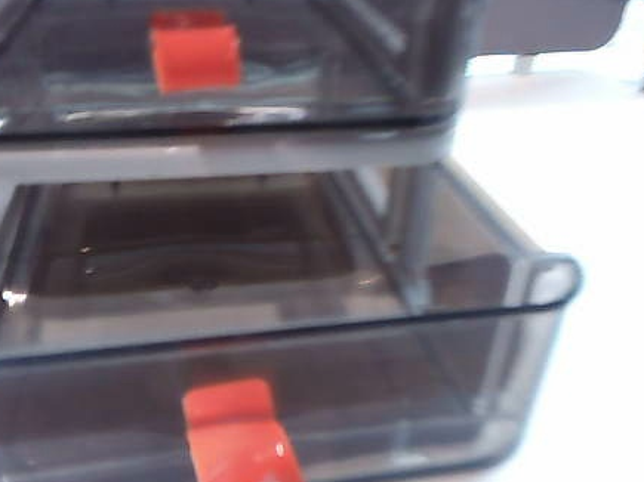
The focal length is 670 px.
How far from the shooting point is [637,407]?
306 mm

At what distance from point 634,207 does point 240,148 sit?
1.341 ft

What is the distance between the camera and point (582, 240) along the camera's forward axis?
17.65 inches

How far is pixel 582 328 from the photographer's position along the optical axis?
1.178 ft

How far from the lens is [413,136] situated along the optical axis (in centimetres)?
17.8

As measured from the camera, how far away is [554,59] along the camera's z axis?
2.758 feet

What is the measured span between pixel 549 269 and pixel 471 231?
0.120 feet

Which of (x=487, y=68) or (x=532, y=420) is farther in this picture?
(x=487, y=68)

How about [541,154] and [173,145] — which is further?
[541,154]

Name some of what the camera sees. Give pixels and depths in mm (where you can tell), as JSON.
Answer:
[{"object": "drawer", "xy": [110, 435]}, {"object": "worktop", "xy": [643, 370], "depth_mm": 330}]

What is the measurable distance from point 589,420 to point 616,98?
540mm

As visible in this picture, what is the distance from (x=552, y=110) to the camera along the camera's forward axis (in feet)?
2.292

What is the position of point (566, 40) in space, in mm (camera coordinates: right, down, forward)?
(245, -201, 701)

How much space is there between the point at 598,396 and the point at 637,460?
0.129 ft

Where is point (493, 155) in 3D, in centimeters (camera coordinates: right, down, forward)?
(14.5, -7.2, 58.1)

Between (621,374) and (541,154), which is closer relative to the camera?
(621,374)

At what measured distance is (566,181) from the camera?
1.757 feet

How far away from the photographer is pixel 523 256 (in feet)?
0.766
